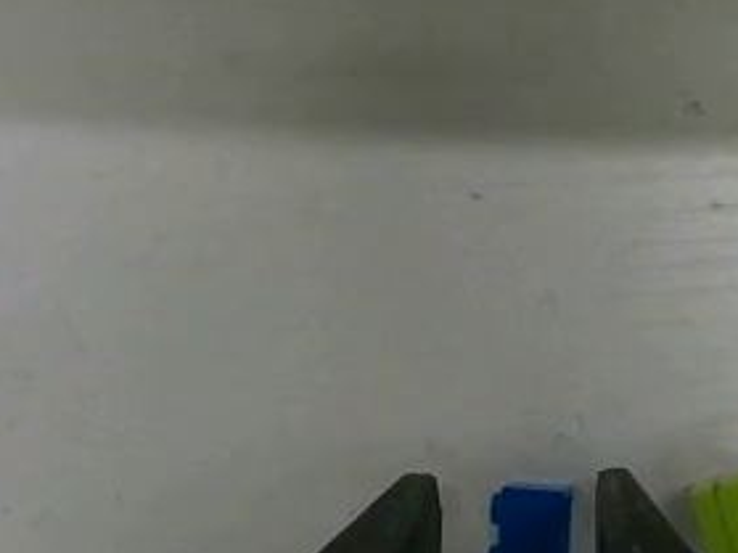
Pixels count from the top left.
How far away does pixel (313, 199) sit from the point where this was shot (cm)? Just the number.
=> 17.5
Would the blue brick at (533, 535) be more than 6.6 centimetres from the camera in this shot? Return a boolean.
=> true
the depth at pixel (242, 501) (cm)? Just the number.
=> 17.5
